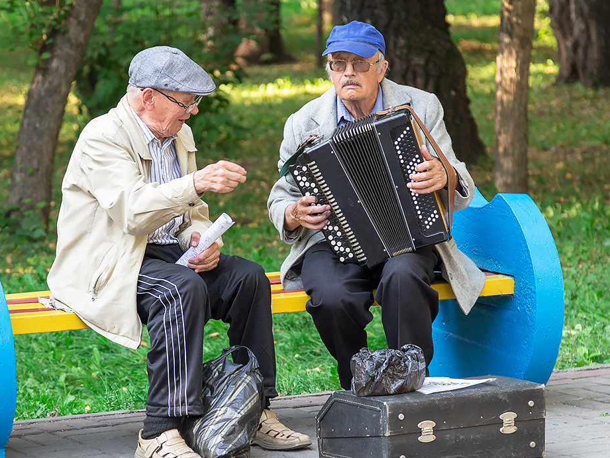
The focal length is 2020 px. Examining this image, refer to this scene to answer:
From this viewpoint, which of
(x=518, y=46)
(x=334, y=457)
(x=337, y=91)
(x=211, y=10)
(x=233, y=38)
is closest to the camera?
(x=334, y=457)

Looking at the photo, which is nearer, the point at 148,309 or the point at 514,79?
the point at 148,309

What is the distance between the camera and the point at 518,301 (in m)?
9.05

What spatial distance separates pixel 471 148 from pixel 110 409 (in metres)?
12.7

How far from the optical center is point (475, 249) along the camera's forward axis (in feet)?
32.0

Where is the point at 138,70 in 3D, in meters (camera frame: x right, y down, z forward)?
(-0.67, -0.64, 8.10)

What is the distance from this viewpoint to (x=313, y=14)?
54507 millimetres

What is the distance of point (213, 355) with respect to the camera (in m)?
11.3

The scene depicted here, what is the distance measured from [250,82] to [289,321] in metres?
23.4

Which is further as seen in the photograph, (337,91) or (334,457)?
(337,91)

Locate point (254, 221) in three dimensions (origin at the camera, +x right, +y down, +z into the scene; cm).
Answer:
(-47, -7, 1870)

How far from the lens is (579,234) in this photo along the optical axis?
639 inches

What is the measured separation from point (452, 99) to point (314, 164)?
42.4 feet

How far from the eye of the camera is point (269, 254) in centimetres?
1552

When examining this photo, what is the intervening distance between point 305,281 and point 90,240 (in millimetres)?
1074

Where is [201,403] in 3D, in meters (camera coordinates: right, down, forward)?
(-0.40, 0.66, 7.68)

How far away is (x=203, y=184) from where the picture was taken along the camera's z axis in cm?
759

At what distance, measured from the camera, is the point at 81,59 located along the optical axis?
16501 millimetres

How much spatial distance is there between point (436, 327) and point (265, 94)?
2360 cm

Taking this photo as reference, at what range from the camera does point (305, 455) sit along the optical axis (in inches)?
317

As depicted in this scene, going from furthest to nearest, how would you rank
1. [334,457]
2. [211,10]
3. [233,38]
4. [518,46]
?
[211,10], [233,38], [518,46], [334,457]

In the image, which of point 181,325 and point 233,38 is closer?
point 181,325

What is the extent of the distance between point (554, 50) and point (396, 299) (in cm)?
3113
